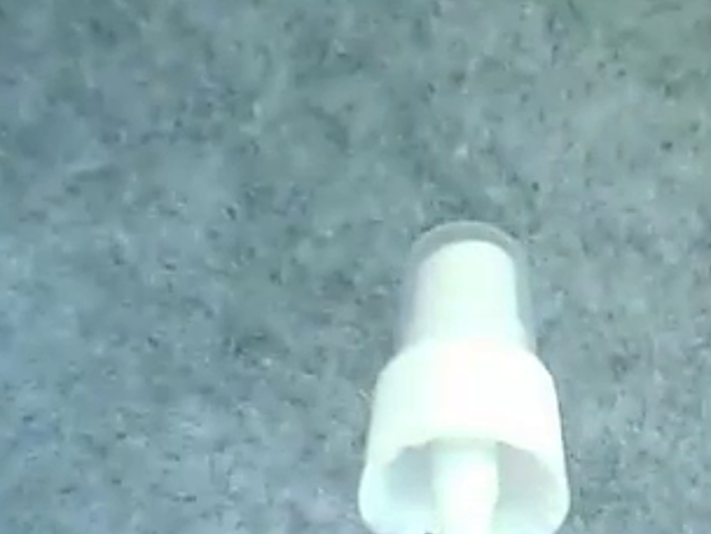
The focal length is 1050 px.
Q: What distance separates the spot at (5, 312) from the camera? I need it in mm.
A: 180
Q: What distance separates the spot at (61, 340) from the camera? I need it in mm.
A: 178
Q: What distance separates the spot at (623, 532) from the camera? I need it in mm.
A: 168
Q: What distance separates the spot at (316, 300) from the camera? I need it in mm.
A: 175
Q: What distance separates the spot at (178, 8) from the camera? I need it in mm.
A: 179
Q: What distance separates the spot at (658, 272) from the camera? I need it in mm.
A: 169
